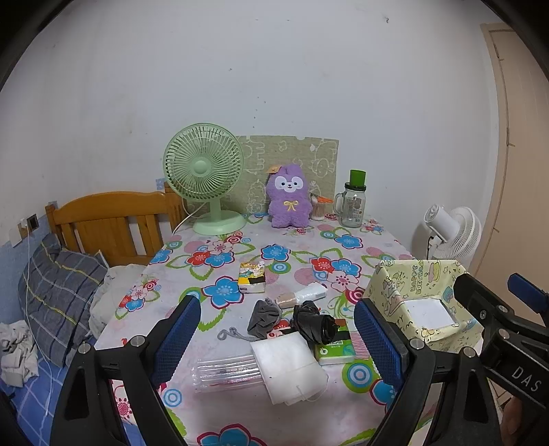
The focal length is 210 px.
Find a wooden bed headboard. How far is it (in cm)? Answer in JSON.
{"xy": [98, 215], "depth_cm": 69.2}
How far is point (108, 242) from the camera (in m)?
0.75
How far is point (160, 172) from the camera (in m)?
0.68
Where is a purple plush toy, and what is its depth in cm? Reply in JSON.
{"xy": [290, 206], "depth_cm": 63.8}
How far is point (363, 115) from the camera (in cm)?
63.0
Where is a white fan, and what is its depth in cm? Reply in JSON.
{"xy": [458, 228], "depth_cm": 63.3}
